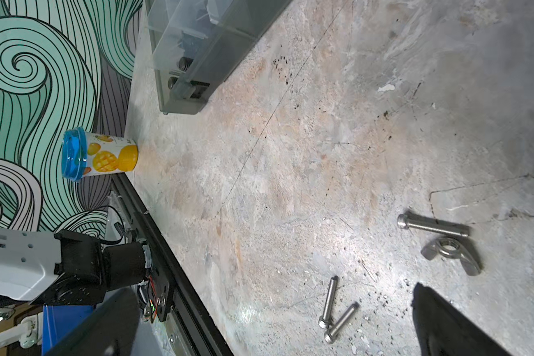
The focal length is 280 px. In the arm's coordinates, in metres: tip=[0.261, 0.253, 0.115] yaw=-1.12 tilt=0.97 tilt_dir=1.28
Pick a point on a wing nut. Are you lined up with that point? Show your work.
Wing nut: at (450, 250)
Spot straight below the gripper: (402, 251)
Gap right in the image ≈ 0.027 m
Gap up in the image ≈ 0.006 m
Image right, in the arm's axes = (cos(yaw), sin(yaw)) = (cos(-1.12), sin(-1.12)) = (0.436, -0.900)
Image up, in the arm's axes = (-sin(yaw), cos(yaw)) = (0.900, 0.436)
Move = gap right * image right + gap up * image up = 0.027 * (0.436, -0.900) + 0.006 * (0.900, 0.436) = (0.017, -0.022) m
New position = tip + move = (0.261, 0.253) + (0.017, -0.022) = (0.278, 0.231) m
Length of the move = sqrt(0.017^2 + (-0.022)^2) = 0.028 m
Lined up (within 0.02 m)? 0.028 >= 0.02, so no
